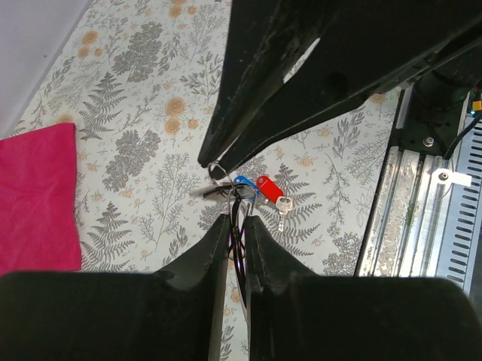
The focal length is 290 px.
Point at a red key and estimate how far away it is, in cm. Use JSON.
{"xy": [266, 186], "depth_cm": 44.2}
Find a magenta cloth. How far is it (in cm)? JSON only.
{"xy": [39, 237], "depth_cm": 48.0}
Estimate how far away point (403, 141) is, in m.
0.430
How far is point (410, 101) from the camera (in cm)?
44.5
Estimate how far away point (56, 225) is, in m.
0.482
